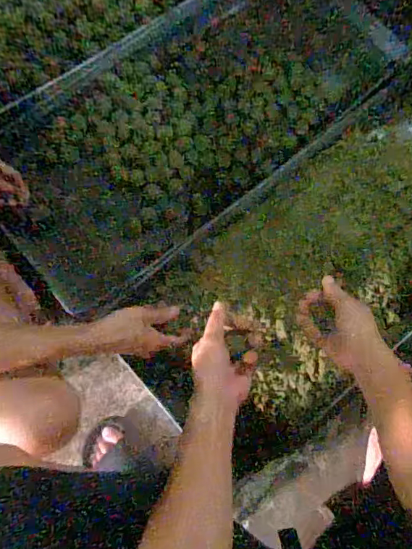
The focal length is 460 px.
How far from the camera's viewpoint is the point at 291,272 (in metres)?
0.792

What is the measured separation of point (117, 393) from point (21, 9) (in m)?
0.751

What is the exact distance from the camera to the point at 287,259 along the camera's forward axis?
80.5cm

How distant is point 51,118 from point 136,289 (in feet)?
1.200

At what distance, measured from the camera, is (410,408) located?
43.7 cm

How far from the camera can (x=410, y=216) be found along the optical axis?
0.834 meters

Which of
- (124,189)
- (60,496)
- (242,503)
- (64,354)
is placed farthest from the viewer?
(124,189)

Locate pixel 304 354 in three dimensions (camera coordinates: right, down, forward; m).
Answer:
(0.166, 0.136, 0.738)

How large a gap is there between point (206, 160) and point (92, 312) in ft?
1.148

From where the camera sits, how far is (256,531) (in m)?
0.708

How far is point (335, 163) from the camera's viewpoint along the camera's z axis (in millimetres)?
857

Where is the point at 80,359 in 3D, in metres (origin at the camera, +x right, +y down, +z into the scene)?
(-0.209, 0.152, 0.818)

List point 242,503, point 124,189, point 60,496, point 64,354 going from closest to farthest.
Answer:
point 60,496
point 242,503
point 64,354
point 124,189

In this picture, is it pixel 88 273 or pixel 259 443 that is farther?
pixel 88 273

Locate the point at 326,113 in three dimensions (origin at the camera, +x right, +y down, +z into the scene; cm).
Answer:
(23.4, -29.9, 88.7)

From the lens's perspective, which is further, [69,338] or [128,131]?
[128,131]

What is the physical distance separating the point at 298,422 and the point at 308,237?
32.4 cm

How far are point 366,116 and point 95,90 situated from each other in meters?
0.520

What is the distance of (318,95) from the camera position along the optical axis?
35.57 inches

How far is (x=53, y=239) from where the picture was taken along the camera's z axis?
0.854 meters

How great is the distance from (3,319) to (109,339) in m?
0.162

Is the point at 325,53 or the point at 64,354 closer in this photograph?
the point at 64,354

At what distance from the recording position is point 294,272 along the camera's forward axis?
0.791 m
